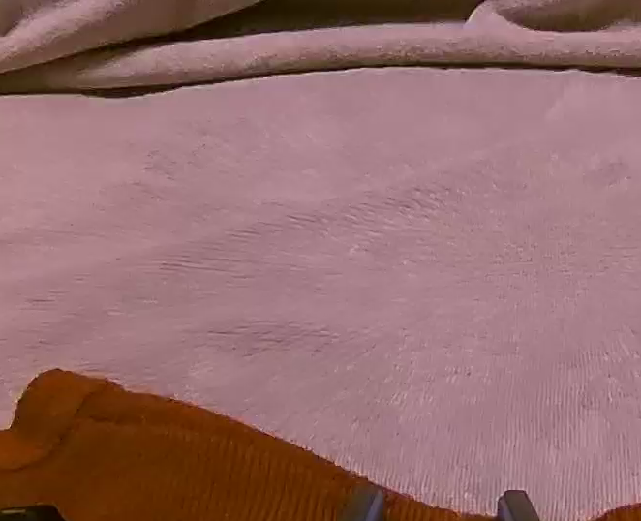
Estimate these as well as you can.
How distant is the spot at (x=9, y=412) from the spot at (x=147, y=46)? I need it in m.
0.23 metres
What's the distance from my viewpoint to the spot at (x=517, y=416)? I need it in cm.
17 centimetres
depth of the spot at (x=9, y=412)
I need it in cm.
20 centimetres
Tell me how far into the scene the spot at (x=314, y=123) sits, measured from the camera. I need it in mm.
293 millimetres
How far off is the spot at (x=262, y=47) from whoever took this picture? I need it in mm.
345 millimetres
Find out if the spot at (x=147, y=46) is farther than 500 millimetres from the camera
No
